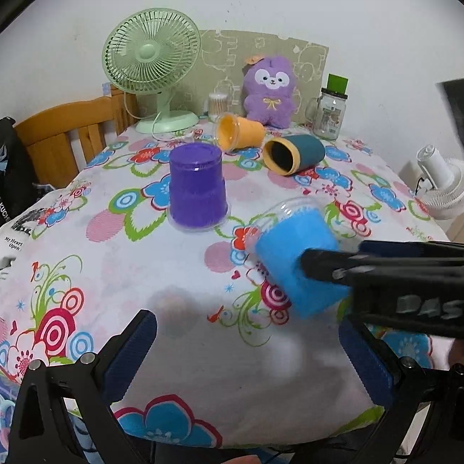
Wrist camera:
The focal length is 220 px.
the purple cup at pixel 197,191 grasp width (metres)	0.058
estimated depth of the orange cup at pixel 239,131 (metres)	0.339
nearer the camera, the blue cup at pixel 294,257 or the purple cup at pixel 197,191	blue cup
